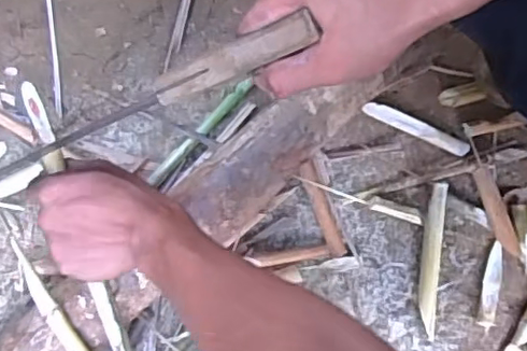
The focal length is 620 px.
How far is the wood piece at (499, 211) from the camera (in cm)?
58.5
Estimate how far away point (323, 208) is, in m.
0.567
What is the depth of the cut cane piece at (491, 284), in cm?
57.4
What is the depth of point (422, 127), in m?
0.595
